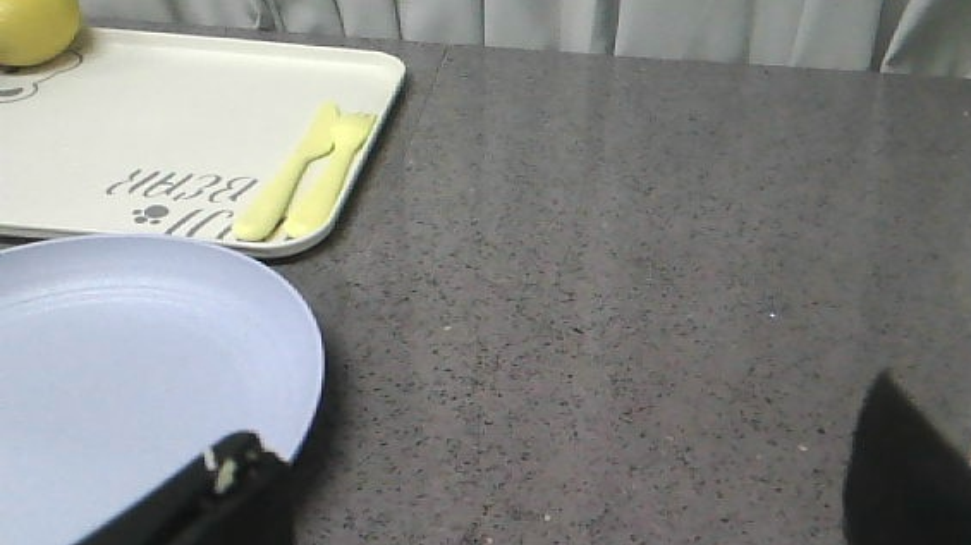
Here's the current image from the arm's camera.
Quick one: left or right to line the gripper up with the pale yellow utensil located at (258, 222)? Answer: left
what sideways direction should the plate located at (150, 346) move in to be centred in the image horizontally? Answer: right
Does pushing the gripper 10 cm ahead make its fingertips undershoot the plate located at (150, 346)? Answer: Yes.
In this photo, which way must the plate located at (150, 346) travel vertically to reach the pale yellow utensil located at (258, 222): up or down? Answer: up
